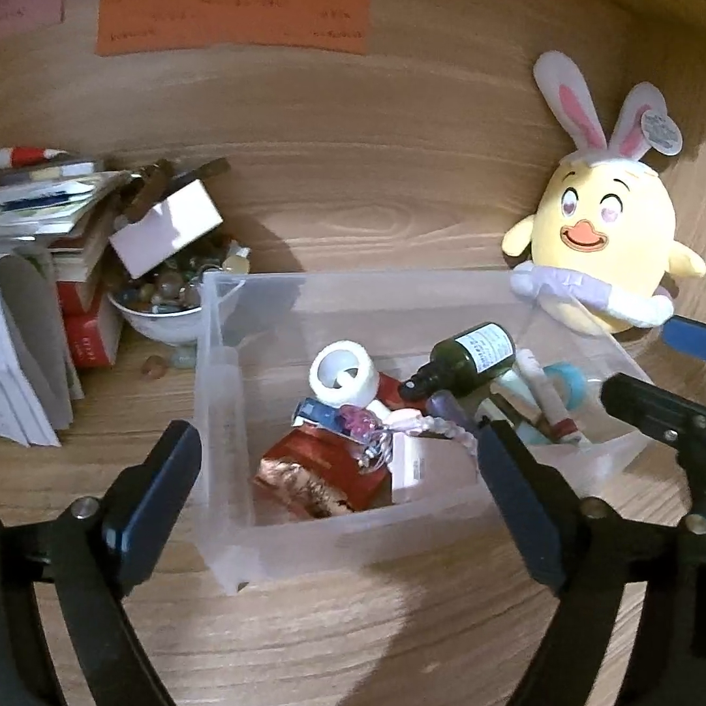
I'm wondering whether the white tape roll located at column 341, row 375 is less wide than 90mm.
yes
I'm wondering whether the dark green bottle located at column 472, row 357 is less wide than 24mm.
no
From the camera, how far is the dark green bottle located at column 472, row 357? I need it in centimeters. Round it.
25cm
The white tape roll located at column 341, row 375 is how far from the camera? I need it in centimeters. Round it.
24cm
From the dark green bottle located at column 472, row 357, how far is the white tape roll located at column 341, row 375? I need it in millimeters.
85mm
